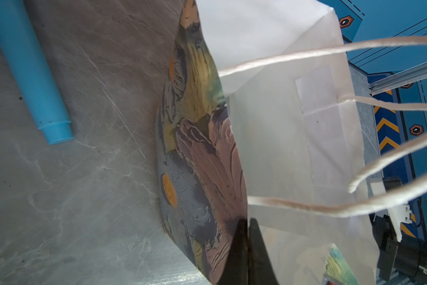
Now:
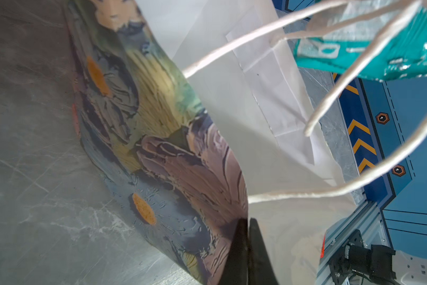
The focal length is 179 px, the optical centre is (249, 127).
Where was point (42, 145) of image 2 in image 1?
[150, 122]
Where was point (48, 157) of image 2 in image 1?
[151, 132]
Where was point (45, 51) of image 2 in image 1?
[168, 56]
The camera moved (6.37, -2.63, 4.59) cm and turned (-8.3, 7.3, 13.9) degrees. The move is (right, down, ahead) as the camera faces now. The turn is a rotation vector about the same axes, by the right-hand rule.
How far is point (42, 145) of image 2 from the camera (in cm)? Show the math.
Same point in image 1: (150, 122)
Lens distortion: small
With the camera's turn undone = (150, 122) rotated by (8.3, -7.3, -13.9) degrees = (116, 124)
Parallax in x = 116 − 42 = 74 px
Pixels from centre = 116 − 249 = -133 px
Depth = (focal length × move right − pixels from centre × move ahead) ÷ parallax = (179 × 6.37 − (-133) × 4.59) ÷ 74 = (1140.23 − (-610.47)) ÷ 74 = 1750.7 ÷ 74 = 23.7 cm
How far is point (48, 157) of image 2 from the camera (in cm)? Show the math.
Same point in image 1: (151, 132)
Lens distortion: small
With the camera's turn undone = (151, 132) rotated by (8.3, -7.3, -13.9) degrees = (121, 134)
Parallax in x = 121 − 48 = 73 px
Pixels from centre = 121 − 249 = -128 px
Depth = (focal length × move right − pixels from centre × move ahead) ÷ parallax = (179 × 6.37 − (-128) × 4.59) ÷ 73 = (1140.23 − (-587.52)) ÷ 73 = 1727.75 ÷ 73 = 23.7 cm
